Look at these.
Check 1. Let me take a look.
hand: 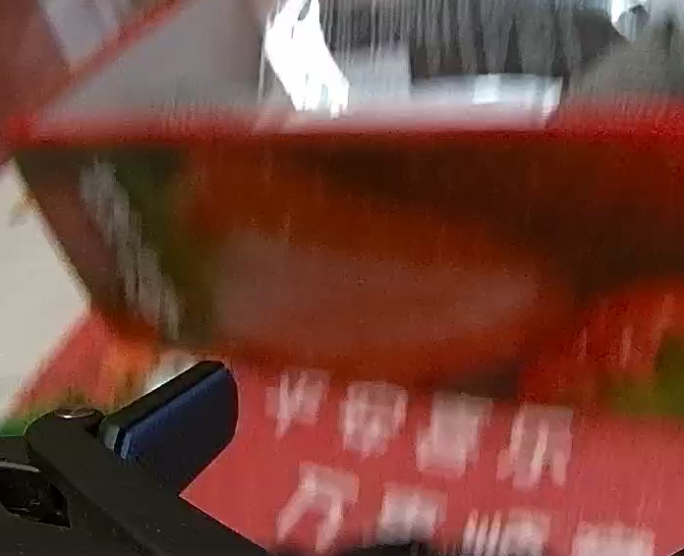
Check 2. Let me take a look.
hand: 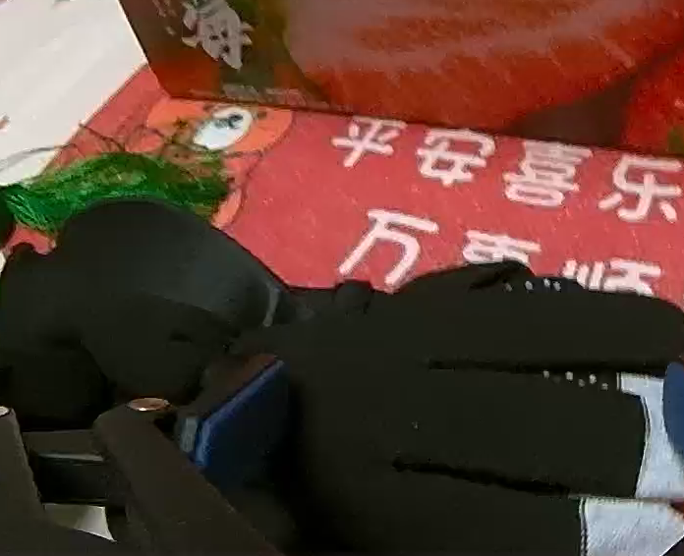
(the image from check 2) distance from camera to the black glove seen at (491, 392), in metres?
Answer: about 0.156 m
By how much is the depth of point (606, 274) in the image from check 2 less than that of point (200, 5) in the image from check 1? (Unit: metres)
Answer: 0.197 m
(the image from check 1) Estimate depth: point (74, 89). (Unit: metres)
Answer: about 0.327 m
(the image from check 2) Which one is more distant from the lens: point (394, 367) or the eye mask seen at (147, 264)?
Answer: the eye mask seen at (147, 264)
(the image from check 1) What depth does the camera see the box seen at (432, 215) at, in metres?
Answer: about 0.215 m
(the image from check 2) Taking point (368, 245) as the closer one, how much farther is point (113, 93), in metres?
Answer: about 0.116 m
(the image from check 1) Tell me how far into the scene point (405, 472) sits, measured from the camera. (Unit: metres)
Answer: about 0.265 m
